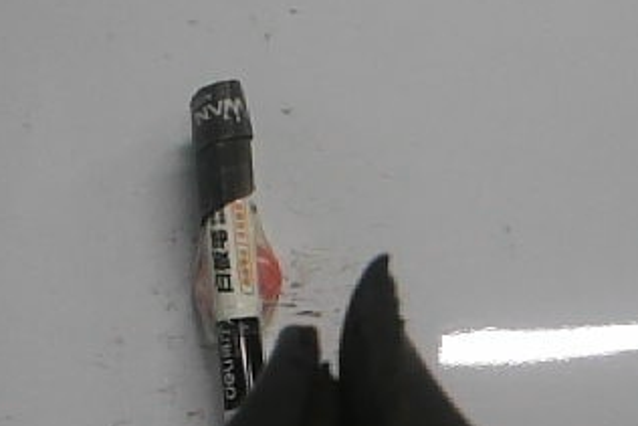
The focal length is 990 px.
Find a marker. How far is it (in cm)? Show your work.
Position in the image: (239, 275)
Edge pixels: (199, 248), (270, 247)
Apparent size = sqrt((270 - 199)^2 + (248 - 247)^2) = 71 px
True size ≈ 2.4 cm
Depth = focal length * true size / apparent size = 990 * 2.4 / 71 = 33.5 cm
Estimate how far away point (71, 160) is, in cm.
35.8
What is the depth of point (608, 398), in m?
0.33
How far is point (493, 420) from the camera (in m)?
0.33
